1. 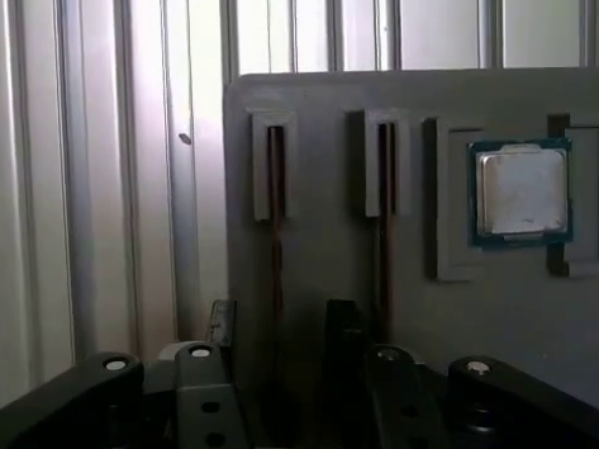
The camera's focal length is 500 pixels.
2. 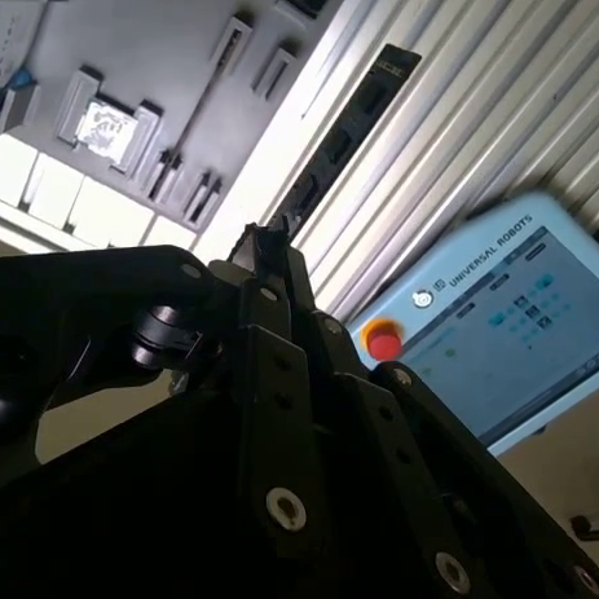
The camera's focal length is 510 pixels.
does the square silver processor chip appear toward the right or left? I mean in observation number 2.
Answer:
left
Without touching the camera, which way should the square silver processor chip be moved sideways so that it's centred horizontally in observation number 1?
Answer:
left
